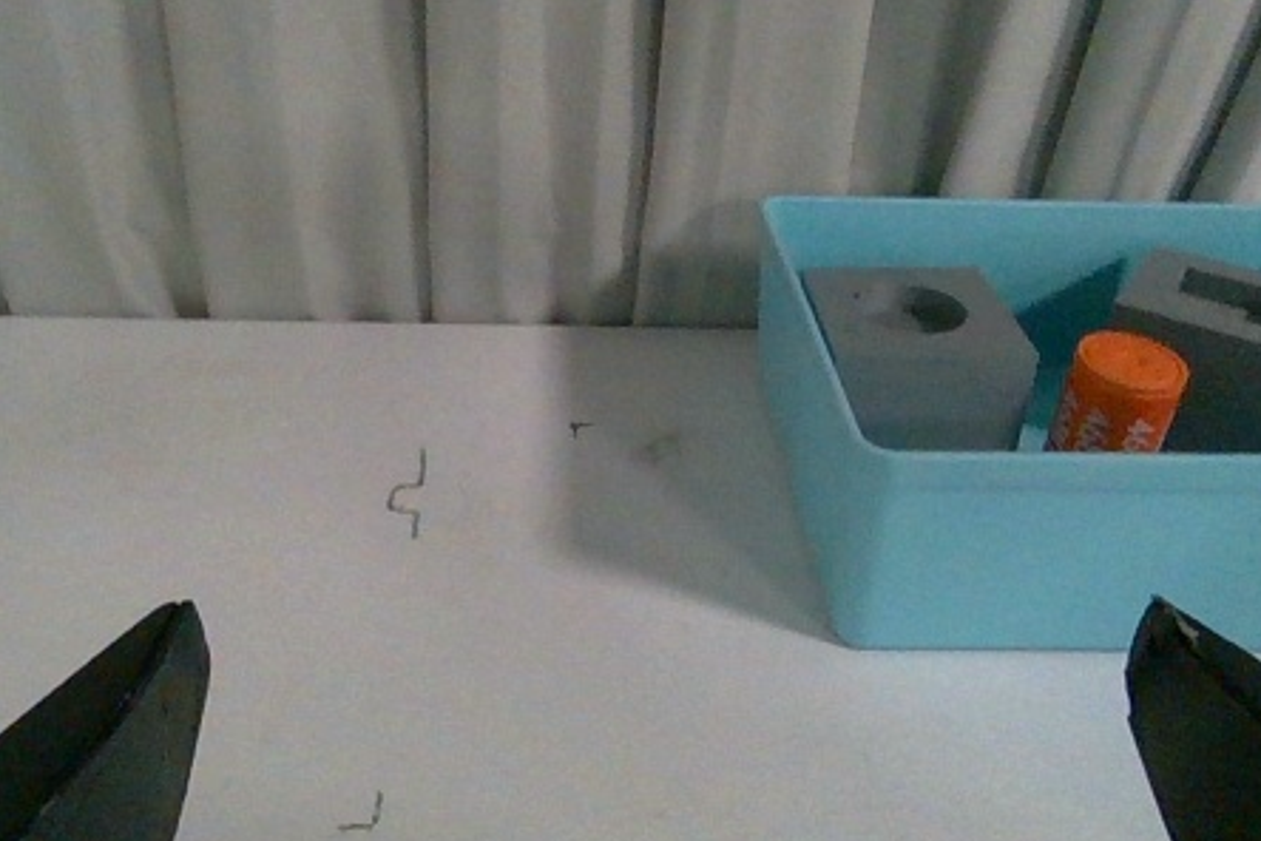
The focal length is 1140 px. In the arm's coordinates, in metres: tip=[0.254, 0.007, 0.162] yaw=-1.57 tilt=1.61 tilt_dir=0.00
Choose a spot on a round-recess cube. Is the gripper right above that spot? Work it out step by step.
Round-recess cube: pixel (918, 353)
Where the gripper would land: below the picture
Error right in the picture ≈ 0.164 m
Error up in the picture ≈ 0.361 m
Picture right, in the arm's axes = (cos(yaw), sin(yaw)) = (cos(-1.57), sin(-1.57)) = (0.001, -1.000)
Picture up, in the arm's axes = (-sin(yaw), cos(yaw)) = (1.000, 0.001)
Move = error right × picture right + error up × picture up = 0.164 × (0.001, -1.000) + 0.361 × (1.000, 0.001) = (0.361, -0.164) m
Target = tip + move = (0.254, 0.007) + (0.361, -0.164) = (0.615, -0.157) m
Length of the move = √(0.361² + (-0.164)²) = 0.397 m
Lined up (within 0.02 m)? 0.397 ≥ 0.02, so no
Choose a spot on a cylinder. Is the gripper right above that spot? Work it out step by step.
Cylinder: pixel (1117, 393)
Where the gripper would land: below the picture
Error right in the picture ≈ 0.239 m
Error up in the picture ≈ 0.331 m
Picture right, in the arm's axes = (cos(yaw), sin(yaw)) = (cos(-1.57), sin(-1.57)) = (0.001, -1.000)
Picture up, in the arm's axes = (-sin(yaw), cos(yaw)) = (1.000, 0.001)
Move = error right × picture right + error up × picture up = 0.239 × (0.001, -1.000) + 0.331 × (1.000, 0.001) = (0.331, -0.239) m
Target = tip + move = (0.254, 0.007) + (0.331, -0.239) = (0.585, -0.232) m
Length of the move = √(0.331² + (-0.239)²) = 0.408 m
Lined up (within 0.02 m)? 0.408 ≥ 0.02, so no
